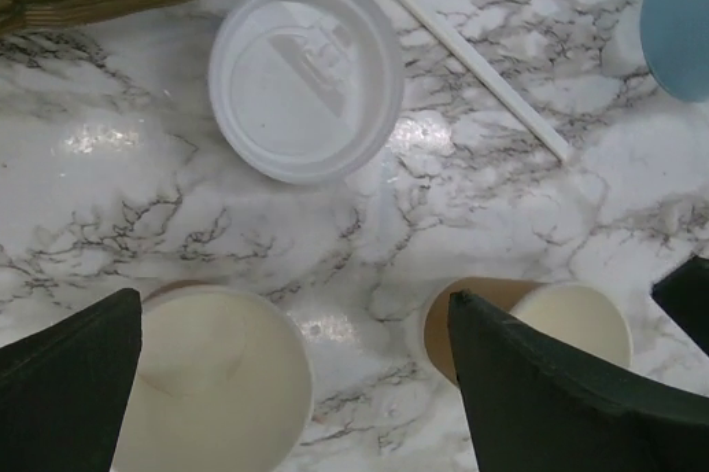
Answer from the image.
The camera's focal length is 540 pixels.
**From the camera's view, is the claim 'the taller light-blue cup is not left of the white lid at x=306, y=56' mistaken?**
no

**Seen from behind a backlit sign showing this photo, does the white lid appear to the right or left of the taller light-blue cup?**
right

